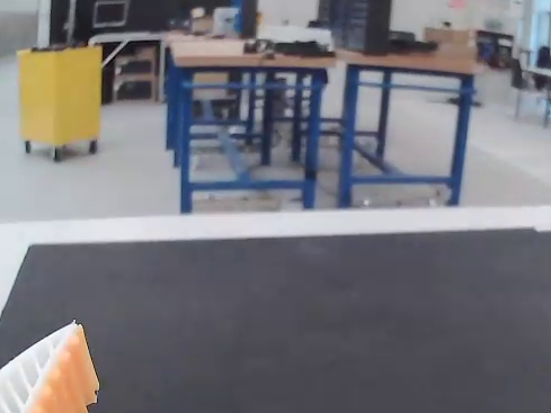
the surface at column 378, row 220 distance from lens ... 116 centimeters
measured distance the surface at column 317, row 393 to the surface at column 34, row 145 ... 504 centimeters
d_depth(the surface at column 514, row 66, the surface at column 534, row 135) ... 139 centimeters
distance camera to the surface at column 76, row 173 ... 427 centimeters
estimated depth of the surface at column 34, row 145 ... 508 centimeters
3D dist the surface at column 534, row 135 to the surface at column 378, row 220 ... 593 centimeters
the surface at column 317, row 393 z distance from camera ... 61 centimeters
